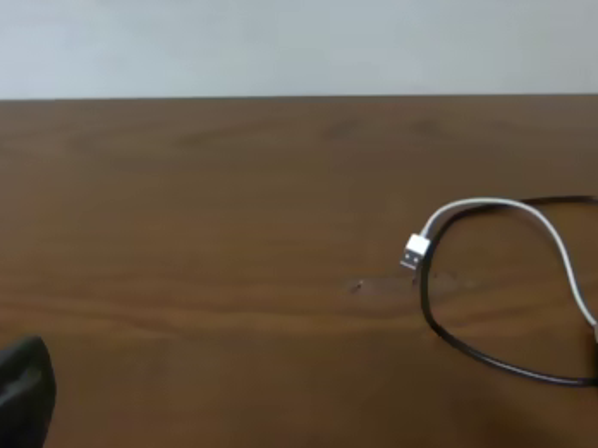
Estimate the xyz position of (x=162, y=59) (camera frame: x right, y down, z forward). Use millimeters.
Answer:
(-145, -176, 591)

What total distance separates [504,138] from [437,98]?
103 millimetres

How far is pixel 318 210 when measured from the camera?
429 millimetres

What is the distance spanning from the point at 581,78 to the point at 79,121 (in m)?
0.53

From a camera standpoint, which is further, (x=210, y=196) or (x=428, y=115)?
(x=428, y=115)

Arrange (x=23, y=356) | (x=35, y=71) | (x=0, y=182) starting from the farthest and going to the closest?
1. (x=35, y=71)
2. (x=0, y=182)
3. (x=23, y=356)

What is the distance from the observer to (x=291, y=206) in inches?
17.13

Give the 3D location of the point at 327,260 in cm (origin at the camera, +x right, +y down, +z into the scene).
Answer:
(2.0, 2.4, 38.1)

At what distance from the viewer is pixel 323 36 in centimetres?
56.7

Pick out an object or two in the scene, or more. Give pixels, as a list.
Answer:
- black cable [500, 364]
- white cable [561, 246]

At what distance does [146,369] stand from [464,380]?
0.17 metres

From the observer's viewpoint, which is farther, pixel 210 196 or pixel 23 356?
pixel 210 196

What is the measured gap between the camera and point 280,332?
330 millimetres

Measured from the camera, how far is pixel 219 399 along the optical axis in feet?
0.97

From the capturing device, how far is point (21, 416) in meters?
0.09

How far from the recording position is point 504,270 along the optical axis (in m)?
0.36

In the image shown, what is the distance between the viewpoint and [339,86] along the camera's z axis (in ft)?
1.96

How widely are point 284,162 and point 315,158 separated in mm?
28
